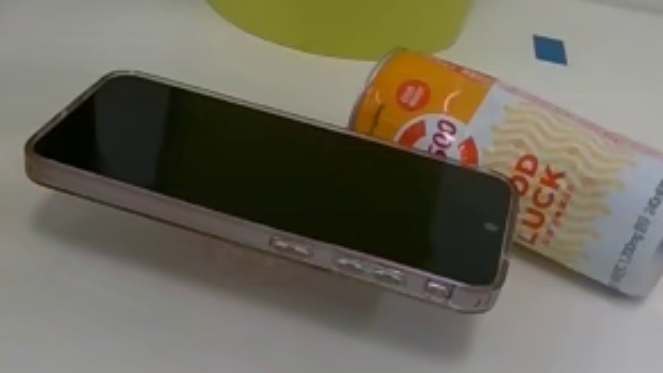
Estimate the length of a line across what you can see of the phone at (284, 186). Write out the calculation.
True span ≈ 16.0 cm
Opposite edges: (52, 119), (505, 251)
Span in pixels = √((505 - 52)² + (251 - 119)²) = 472 px
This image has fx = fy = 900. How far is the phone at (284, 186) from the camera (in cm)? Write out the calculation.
Distance = focal length × true span / span in pixels = 900 × 16.0 / 472 = 30.5 cm
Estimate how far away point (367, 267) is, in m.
0.276
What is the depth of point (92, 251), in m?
0.321
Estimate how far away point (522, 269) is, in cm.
35.0
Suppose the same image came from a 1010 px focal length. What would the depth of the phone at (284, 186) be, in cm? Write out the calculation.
Distance = focal length × true span / span in pixels = 1010 × 16.0 / 472 = 34.2 cm
